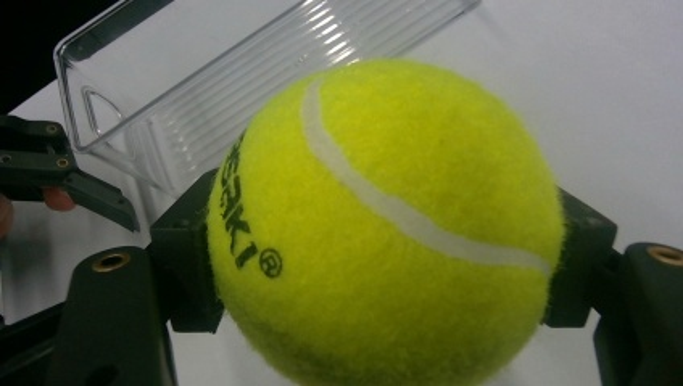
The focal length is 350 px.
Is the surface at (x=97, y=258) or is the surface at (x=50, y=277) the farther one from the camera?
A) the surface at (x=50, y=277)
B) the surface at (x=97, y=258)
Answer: A) the surface at (x=50, y=277)
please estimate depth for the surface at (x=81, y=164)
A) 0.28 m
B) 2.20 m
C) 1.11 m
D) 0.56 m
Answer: A) 0.28 m
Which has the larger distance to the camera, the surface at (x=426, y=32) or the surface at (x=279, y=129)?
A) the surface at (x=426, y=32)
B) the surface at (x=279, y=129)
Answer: A) the surface at (x=426, y=32)
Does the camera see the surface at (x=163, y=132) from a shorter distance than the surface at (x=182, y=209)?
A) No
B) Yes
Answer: A) No
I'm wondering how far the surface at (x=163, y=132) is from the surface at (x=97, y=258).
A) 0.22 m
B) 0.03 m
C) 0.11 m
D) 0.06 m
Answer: A) 0.22 m
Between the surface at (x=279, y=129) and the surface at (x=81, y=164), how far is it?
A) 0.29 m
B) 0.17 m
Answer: A) 0.29 m
